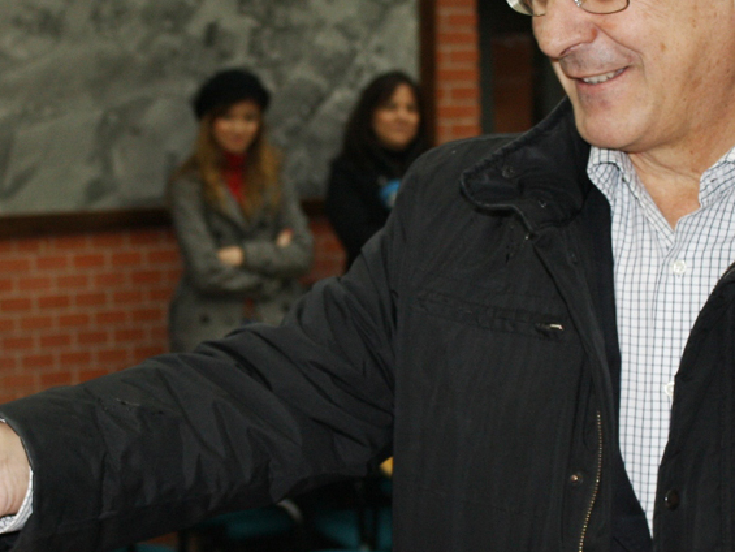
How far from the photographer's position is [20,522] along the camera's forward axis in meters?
1.55

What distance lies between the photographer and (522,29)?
679 centimetres

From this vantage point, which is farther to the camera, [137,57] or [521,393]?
[137,57]

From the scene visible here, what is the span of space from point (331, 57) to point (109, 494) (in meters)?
4.66

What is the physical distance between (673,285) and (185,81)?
4.41m

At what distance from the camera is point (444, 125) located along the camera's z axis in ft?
21.1

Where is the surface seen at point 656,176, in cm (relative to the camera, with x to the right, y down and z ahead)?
(32, -11, 174)

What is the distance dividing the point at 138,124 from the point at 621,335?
14.3ft

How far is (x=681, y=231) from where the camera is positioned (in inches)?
66.9

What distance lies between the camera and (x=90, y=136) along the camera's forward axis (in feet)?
18.9

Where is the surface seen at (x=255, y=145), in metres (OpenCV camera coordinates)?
(-0.41, -0.47, 5.59)

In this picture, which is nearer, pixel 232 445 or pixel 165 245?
pixel 232 445

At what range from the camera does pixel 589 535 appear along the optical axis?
62.0 inches

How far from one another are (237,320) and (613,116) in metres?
3.90

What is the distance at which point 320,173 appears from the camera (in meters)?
6.15

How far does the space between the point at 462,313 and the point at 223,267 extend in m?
3.74

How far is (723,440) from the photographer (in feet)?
5.11

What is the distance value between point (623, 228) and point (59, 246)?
434 centimetres

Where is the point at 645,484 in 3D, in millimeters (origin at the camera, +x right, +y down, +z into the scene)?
(290, 218, 1616)

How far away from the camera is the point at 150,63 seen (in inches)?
229
